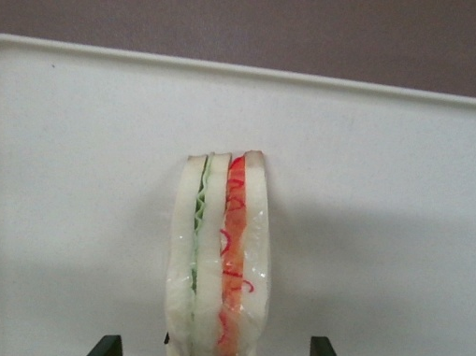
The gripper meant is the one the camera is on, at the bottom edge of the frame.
Prompt: To point directly at the sandwich @ [220, 280], which way does the arm need to shift in the wrist camera view, upward or downward? Answer in a sentence.
Response: For the jaws to point directly at the sandwich @ [220, 280], the camera frame direction is up.

Prompt: my fingertips and the cream tray @ [393, 234]: how far apart? Answer in a sentence.
Response: The gap from the gripper tips to the cream tray @ [393, 234] is around 13.6 cm.

Prompt: From the fingertips, how far forward (along the gripper axis) is the sandwich @ [220, 280]? Answer in a sentence.
Response: In the gripper's forward direction, the gap from the tips to the sandwich @ [220, 280] measures 0.5 cm.

